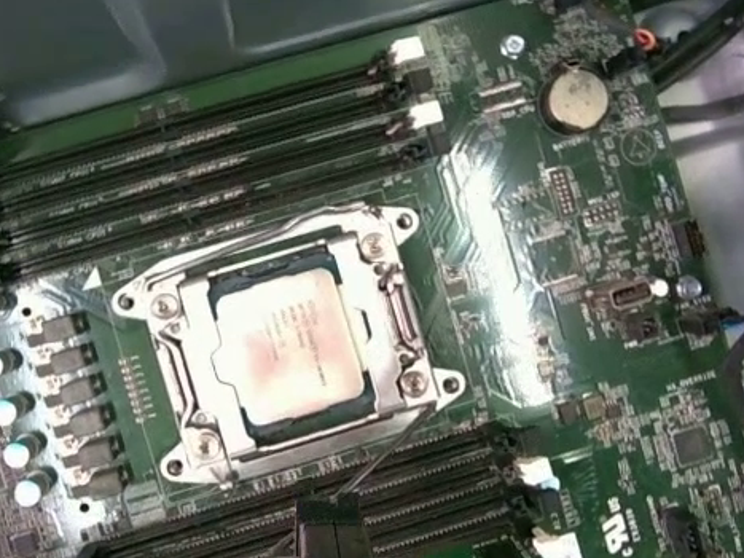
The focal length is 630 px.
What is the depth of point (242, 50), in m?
0.197
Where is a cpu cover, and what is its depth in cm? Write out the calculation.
Pixel: (386, 306)
Endpoints: (166, 383), (414, 306)
Size in the image = √((414 − 166)² + (383 − 306)²) = 260 px
Real size ≈ 8.3 cm
Distance = focal length × real size ÷ size in the image = 630 × 8.3 ÷ 260 = 20.1 cm
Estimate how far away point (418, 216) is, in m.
0.209
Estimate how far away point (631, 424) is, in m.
0.212
